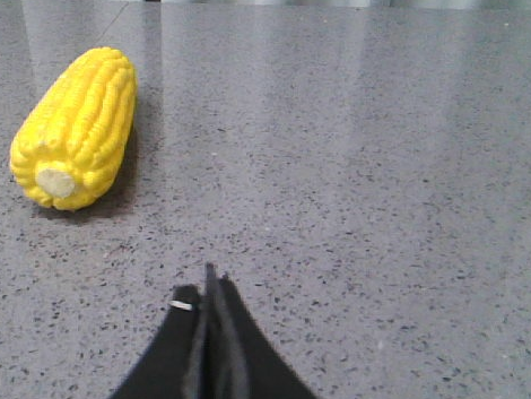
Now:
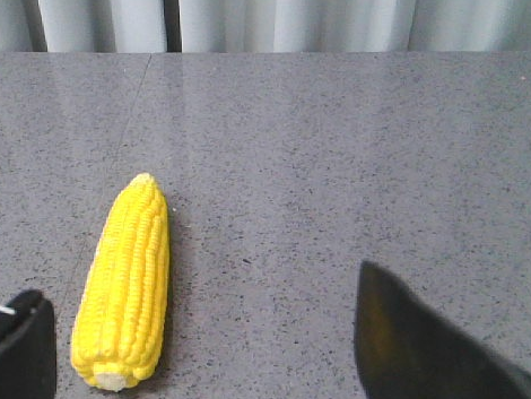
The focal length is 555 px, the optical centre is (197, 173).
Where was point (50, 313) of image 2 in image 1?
on the gripper
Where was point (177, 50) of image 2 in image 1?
[156, 0]
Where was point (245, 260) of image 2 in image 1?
[220, 129]
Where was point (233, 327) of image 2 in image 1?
[203, 173]
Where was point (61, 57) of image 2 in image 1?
[34, 0]
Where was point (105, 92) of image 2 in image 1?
[77, 21]
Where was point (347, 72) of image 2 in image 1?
[329, 17]
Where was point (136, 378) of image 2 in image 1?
[87, 188]
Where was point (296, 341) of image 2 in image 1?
[275, 184]
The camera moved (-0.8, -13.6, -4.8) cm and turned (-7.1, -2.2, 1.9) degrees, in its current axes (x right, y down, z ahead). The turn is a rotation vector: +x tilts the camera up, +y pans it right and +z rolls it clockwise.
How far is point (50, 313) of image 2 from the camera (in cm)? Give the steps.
Same point in image 1: it moves with the camera, so can't triangulate
Depth: about 11.3 cm
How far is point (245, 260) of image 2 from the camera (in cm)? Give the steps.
Same point in image 1: (220, 129)
Lens distortion: small
With the camera's turn undone = (220, 129) rotated by (7.1, 2.2, -1.9) degrees = (239, 57)
Disparity in y = 57 - 260 = -203 px
Pixels from centre = 57 - 173 = -116 px
Depth = (focal length * move down - pixels from centre * move ahead) / disparity = (555 * (-13.6) - (-116) * (-4.8)) / (-203) = (-7548 - 556.8) / (-203) = -8104.8 / (-203) = 39.9 cm
